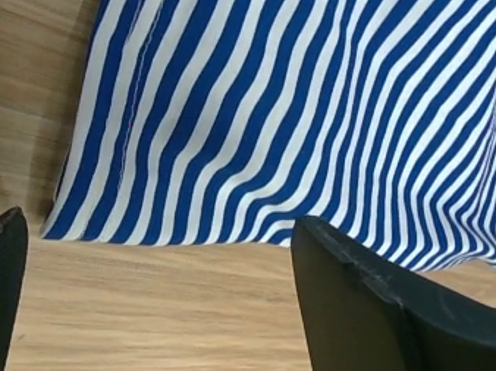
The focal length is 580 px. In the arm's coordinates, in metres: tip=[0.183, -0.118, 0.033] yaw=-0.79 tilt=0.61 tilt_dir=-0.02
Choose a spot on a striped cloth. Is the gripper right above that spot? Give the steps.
Striped cloth: pixel (369, 25)
Spot straight below the gripper: (134, 192)
Gap right in the picture ~ 0.083 m
Gap up in the picture ~ 0.038 m
Picture right, in the arm's axes = (cos(yaw), sin(yaw)) = (cos(-0.79), sin(-0.79)) = (0.704, -0.710)
Picture up, in the arm's axes = (-sin(yaw), cos(yaw)) = (0.710, 0.704)
Move = gap right * picture right + gap up * picture up = 0.083 * (0.704, -0.710) + 0.038 * (0.710, 0.704) = (0.085, -0.032) m
New position = tip + move = (0.183, -0.118) + (0.085, -0.032) = (0.268, -0.150) m
Distance to move = sqrt(0.085**2 + (-0.032)**2) = 0.091 m
Lined up (within 0.02 m)? 0.091 >= 0.02, so no
